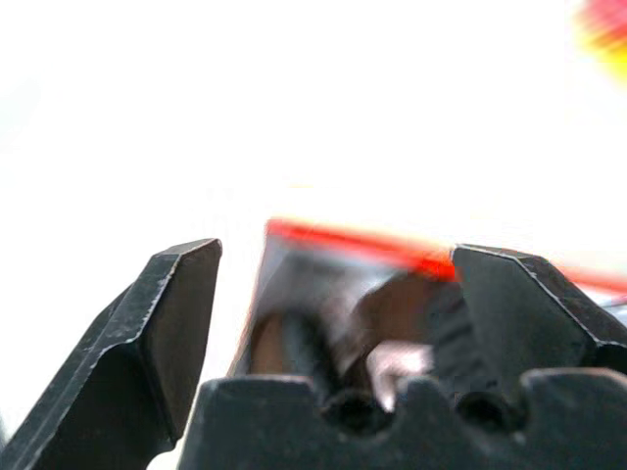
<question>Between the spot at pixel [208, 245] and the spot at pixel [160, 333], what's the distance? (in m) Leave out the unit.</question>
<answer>0.031</answer>
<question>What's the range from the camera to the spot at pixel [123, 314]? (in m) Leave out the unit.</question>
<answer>0.061</answer>
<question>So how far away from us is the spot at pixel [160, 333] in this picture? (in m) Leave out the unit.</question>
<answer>0.062</answer>
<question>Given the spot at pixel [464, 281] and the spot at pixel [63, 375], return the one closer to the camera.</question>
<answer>spot at pixel [63, 375]</answer>
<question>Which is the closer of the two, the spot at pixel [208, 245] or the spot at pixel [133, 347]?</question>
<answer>spot at pixel [133, 347]</answer>
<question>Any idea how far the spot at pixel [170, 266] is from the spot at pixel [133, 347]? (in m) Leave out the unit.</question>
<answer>0.018</answer>
